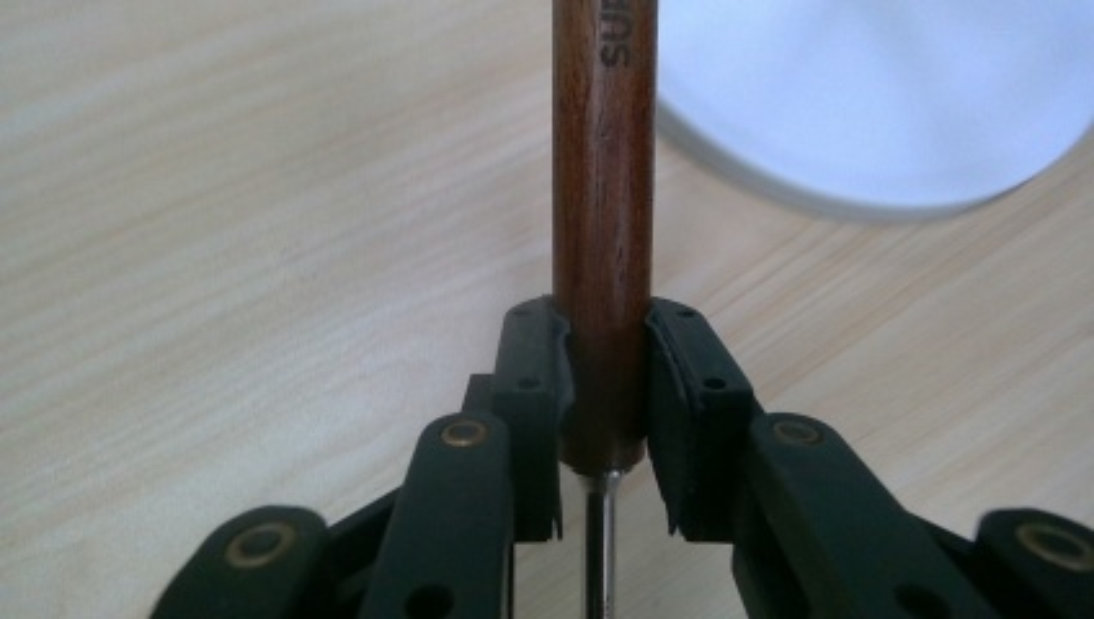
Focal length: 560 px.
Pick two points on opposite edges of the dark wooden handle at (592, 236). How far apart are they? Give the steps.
Real size ≈ 1.6 cm
Edges: (554, 236), (652, 237)
Size in pixels = √((652 − 554)² + (237 − 236)²) = 98 px
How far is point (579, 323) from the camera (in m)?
0.092
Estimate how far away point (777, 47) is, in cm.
18.7
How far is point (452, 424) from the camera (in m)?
0.073
